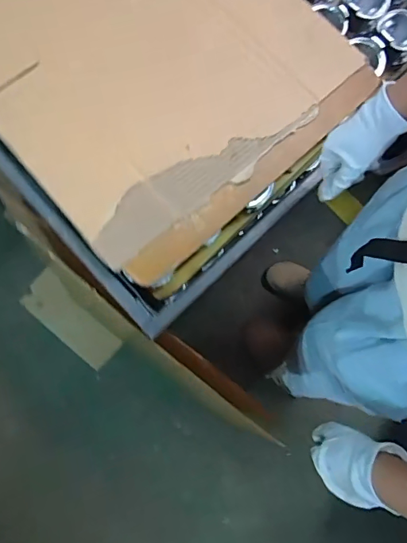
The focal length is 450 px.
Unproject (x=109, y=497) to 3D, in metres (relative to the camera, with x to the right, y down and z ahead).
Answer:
(-0.247, 0.589, 1.261)

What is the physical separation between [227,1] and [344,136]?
404 millimetres

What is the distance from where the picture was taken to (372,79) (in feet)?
2.421

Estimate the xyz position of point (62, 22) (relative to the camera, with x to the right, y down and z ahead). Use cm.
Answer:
(-23.7, -41.8, 70.8)

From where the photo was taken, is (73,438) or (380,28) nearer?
(380,28)

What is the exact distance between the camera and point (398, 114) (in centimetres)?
47.6

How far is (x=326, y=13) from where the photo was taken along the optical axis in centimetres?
74.2

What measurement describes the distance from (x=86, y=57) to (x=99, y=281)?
40.1 centimetres

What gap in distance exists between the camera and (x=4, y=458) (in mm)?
1259

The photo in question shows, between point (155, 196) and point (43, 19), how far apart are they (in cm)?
36.5

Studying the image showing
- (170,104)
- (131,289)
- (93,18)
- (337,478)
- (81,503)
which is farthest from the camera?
(81,503)

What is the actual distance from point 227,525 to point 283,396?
0.349 meters

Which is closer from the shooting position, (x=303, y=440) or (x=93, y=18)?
(x=93, y=18)

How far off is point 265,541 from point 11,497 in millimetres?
661

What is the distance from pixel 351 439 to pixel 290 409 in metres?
0.777

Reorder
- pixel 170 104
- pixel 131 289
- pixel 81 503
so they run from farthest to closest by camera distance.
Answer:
pixel 81 503
pixel 170 104
pixel 131 289

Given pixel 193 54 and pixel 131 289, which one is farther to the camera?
pixel 193 54

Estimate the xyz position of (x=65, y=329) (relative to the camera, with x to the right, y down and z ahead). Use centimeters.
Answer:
(-37.9, 15.4, 125.8)

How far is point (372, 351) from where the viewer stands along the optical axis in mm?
537

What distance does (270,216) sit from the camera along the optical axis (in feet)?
2.218

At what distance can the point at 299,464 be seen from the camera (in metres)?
1.263

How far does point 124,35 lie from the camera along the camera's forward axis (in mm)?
742

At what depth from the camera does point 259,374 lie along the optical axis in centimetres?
131.2
